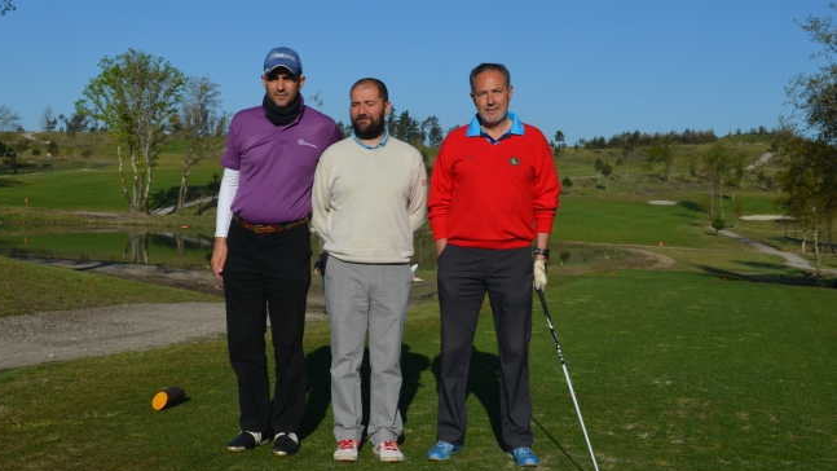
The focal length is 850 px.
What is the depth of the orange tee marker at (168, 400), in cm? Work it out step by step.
Edges: (151, 405), (183, 390)
Physical span across the line of sight: about 29.1 cm
Apparent span = sqrt((183 - 151)^2 + (405 - 390)^2) = 35 px
Depth = focal length * physical span / apparent span = 850 * 29.1 / 35 = 706.7 cm
